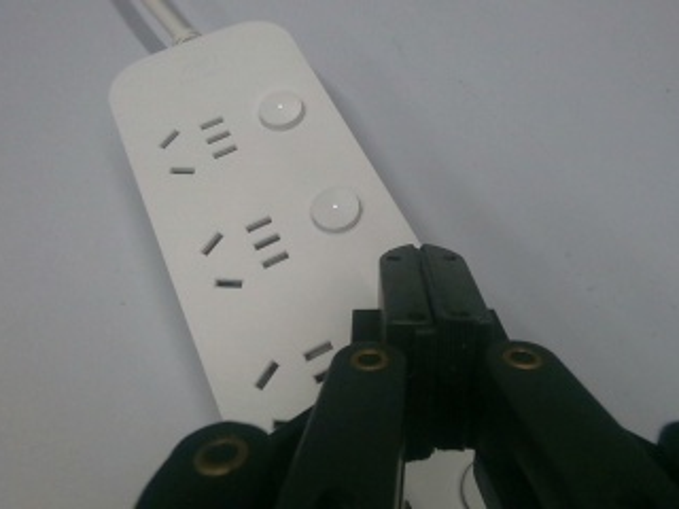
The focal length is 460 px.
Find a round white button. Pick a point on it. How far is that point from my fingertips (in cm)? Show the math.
Where the fingertips would meet: at (405, 281), depth ≈ 11.2 cm
Round white button: at (336, 208), depth ≈ 13.5 cm
Forward = object depth − fingertip depth = 13.5 − 11.2 = 2.3 cm
Right of the fingertips ≈ -1.8 cm
Down from the fingertips ≈ -2.0 cm
Total distance = √(forward² + right² + down²) = √(2.3² + (-1.8)² + (-2.0)²) = 3.5 cm
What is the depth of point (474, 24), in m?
0.212
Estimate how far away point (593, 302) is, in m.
0.157
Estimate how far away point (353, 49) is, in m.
0.205
